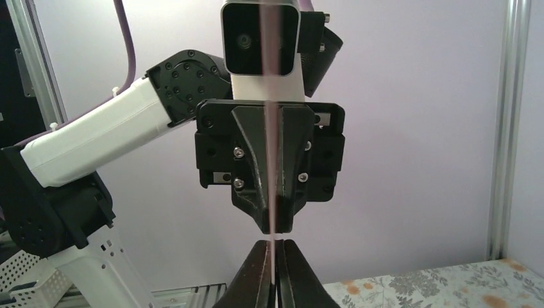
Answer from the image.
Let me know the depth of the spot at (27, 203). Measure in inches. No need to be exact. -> ~12 in
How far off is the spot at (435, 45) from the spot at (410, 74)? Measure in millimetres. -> ~78 mm
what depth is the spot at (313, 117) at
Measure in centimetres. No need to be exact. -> ~16 cm
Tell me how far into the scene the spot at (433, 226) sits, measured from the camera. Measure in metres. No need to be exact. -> ~0.71 m
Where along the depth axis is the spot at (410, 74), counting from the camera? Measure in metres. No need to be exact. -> ~0.62 m
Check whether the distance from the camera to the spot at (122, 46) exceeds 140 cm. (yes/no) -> no
